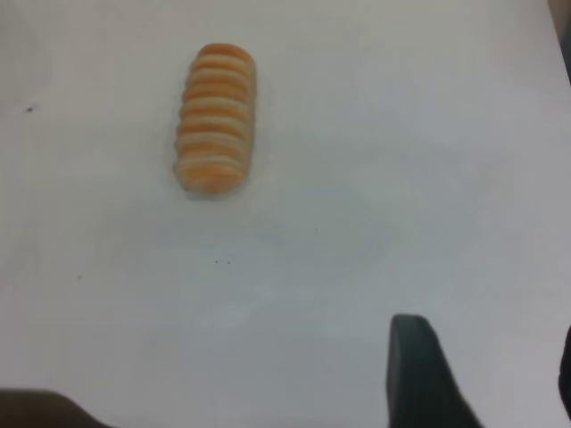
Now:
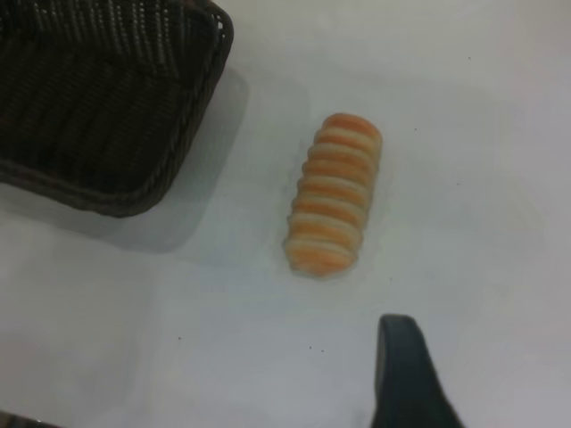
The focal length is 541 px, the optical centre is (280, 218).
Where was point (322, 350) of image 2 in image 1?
[227, 263]
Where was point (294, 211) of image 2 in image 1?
[180, 136]
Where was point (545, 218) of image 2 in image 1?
[412, 120]
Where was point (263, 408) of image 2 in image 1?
[176, 326]
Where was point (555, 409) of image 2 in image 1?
[446, 277]
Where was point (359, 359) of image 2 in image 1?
[264, 265]
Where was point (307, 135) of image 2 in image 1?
[185, 75]
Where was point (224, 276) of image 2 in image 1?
[119, 212]
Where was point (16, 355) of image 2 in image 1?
out of view
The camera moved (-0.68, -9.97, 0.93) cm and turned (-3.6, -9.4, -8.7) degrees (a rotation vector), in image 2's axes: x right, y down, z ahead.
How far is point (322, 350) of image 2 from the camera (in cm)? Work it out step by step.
Same point in image 1: (227, 263)
Lens distortion: small
With the camera's turn undone = (227, 263) rotated by (3.6, 9.4, 8.7) degrees = (312, 227)
Shift in y = 227 - 350 = -123 px
Pixels from centre = 227 - 218 = 9 px
Depth = (focal length · move down - pixels from centre · move ahead) / shift = (541 · (-9.97) - 9 · 0.93) / (-123) = (-5393.77 - 8.37) / (-123) = -5402.14 / (-123) = 43.9 cm
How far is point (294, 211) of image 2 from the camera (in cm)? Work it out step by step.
Same point in image 1: (180, 136)
Lens distortion: small
With the camera's turn undone = (180, 136) rotated by (3.6, 9.4, 8.7) degrees = (285, 95)
Shift in y = 95 - 211 = -116 px
Pixels from centre = 95 - 218 = -123 px
Depth = (focal length · move down - pixels from centre · move ahead) / shift = (541 · (-9.97) - (-123) · 0.93) / (-116) = (-5393.77 - (-114.39)) / (-116) = -5279.38 / (-116) = 45.5 cm
